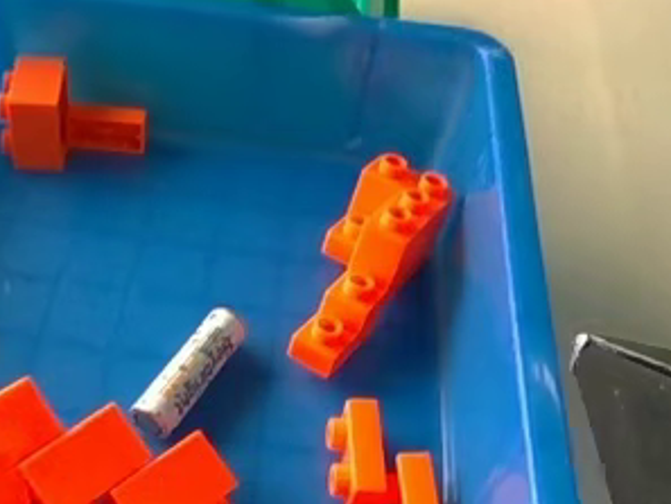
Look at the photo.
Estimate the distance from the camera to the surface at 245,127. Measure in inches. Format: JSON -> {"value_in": 13.7}
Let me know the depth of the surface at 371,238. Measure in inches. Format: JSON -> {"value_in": 11.1}
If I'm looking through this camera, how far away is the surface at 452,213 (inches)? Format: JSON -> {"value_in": 12.3}
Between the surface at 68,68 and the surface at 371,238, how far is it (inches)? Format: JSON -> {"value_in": 5.5}
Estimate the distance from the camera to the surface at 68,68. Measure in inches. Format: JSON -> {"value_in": 13.1}
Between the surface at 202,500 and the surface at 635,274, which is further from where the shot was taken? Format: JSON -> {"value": "surface at 635,274"}
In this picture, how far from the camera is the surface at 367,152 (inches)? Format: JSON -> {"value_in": 13.8}
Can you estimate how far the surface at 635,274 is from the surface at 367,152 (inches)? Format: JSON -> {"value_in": 4.2}
